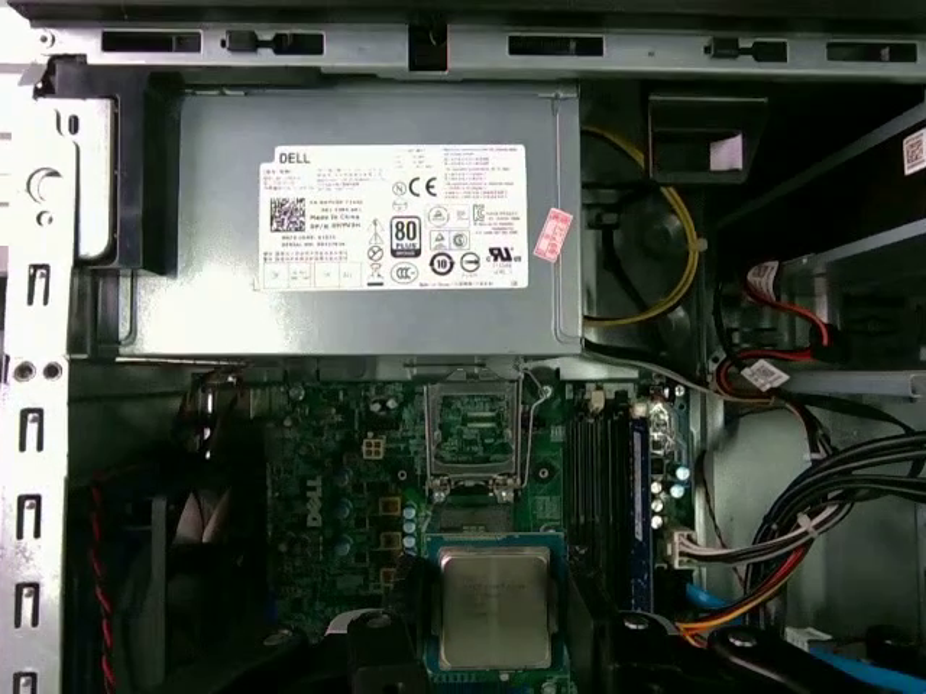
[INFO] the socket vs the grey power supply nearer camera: The grey power supply
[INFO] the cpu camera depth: 14.9 cm
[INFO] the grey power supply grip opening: 7.9 cm
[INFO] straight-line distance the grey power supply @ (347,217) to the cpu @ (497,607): 11.5 cm
